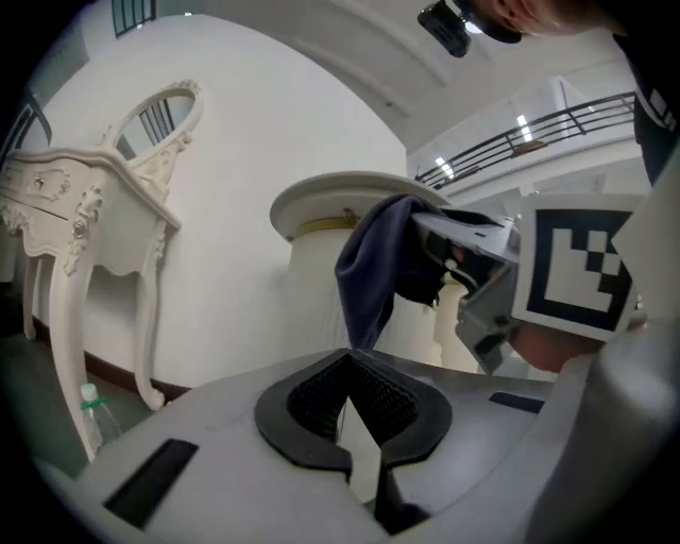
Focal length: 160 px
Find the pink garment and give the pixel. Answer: This image doesn't seem to have a pink garment in it.
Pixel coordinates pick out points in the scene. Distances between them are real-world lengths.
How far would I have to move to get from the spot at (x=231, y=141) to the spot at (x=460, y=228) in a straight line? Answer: The straight-line distance between the spot at (x=231, y=141) and the spot at (x=460, y=228) is 982 mm.
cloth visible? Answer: Yep
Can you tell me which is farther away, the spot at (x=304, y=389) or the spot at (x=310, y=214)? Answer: Measured from the camera, the farther of the spot at (x=304, y=389) and the spot at (x=310, y=214) is the spot at (x=310, y=214).
